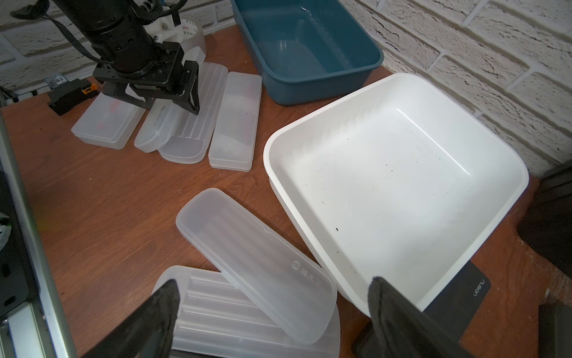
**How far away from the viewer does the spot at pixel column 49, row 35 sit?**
380 mm

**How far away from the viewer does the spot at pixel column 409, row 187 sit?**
332 mm

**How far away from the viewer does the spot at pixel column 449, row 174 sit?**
347 mm

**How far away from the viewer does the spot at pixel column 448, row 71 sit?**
431 mm

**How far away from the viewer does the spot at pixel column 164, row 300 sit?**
80 mm

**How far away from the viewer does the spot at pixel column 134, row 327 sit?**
65 mm

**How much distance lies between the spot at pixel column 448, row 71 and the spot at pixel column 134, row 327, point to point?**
612 mm

